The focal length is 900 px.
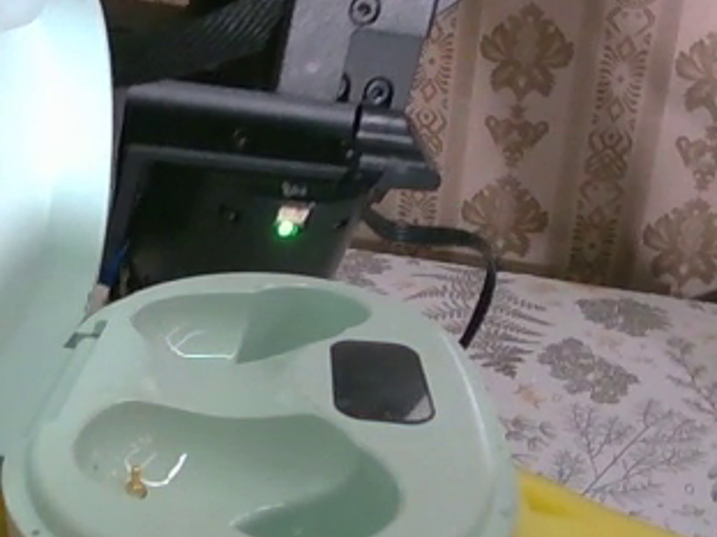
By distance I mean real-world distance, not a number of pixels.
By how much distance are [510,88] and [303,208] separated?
0.529 m

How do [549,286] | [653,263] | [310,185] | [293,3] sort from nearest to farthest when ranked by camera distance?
[293,3] → [310,185] → [549,286] → [653,263]

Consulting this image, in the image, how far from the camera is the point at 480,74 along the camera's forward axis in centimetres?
70.5

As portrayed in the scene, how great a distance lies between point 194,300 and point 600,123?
2.138 ft

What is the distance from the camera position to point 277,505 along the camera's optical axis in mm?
70

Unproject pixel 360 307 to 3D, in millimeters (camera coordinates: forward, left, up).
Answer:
(93, 0, -4)

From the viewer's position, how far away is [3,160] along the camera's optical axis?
8.6 centimetres

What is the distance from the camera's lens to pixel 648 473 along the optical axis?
0.489 metres

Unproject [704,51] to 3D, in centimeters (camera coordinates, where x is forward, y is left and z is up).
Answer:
(66.9, -24.9, 15.8)

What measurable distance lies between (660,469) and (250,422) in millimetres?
460

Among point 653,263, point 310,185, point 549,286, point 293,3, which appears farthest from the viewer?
point 653,263

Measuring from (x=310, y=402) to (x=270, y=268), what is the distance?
0.461ft

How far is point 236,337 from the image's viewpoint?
0.093m

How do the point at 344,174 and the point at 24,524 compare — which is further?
the point at 344,174

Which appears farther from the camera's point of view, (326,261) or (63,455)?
(326,261)

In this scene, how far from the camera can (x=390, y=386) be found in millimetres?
80

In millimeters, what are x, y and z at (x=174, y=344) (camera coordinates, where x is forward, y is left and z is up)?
(89, 18, -8)

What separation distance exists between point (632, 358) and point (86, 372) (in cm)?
56.0

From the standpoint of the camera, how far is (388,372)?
8.2 centimetres

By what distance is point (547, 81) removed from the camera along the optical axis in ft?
2.289

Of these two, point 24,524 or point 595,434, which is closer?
point 24,524

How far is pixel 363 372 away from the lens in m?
0.082
